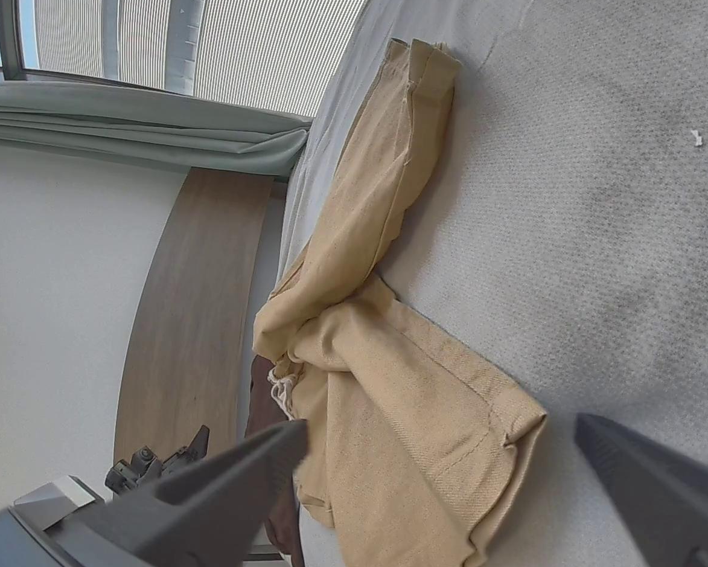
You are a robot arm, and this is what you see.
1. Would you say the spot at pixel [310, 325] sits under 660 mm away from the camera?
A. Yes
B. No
A
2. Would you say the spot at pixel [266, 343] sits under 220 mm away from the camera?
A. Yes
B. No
B
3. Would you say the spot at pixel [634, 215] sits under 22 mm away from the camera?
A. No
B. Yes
A
